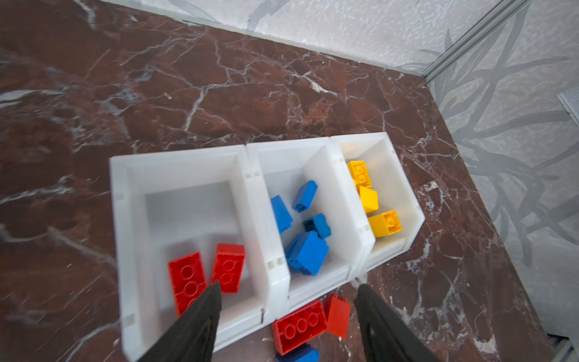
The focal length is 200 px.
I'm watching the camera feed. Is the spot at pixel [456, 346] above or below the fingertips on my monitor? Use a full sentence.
The spot at pixel [456, 346] appears below the fingertips in the image.

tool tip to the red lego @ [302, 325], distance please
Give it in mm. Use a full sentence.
From the end effector fingertips to the red lego @ [302, 325] it is 189 millimetres.

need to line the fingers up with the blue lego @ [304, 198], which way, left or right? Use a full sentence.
To grasp the blue lego @ [304, 198], the jaws have to slide right.

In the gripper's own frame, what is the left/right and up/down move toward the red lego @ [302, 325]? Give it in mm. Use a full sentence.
The sideways and vertical offset from the gripper's axis to the red lego @ [302, 325] is 19 millimetres right and 168 millimetres down.

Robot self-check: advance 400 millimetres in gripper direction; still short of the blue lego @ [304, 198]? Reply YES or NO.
NO

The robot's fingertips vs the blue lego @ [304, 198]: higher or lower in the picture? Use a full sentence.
The robot's fingertips are lower in the picture.

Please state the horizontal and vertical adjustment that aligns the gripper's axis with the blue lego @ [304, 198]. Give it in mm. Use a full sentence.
To line the gripper up with the blue lego @ [304, 198] in its own frame, it should move 25 millimetres right and 63 millimetres down.

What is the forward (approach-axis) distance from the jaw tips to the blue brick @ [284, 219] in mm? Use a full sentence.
The approach-axis offset between the TCP and the blue brick @ [284, 219] is 154 millimetres.

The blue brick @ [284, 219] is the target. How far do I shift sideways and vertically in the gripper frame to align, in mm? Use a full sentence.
To line the gripper up with the blue brick @ [284, 219] in its own frame, it should move 3 millimetres left and 74 millimetres down.

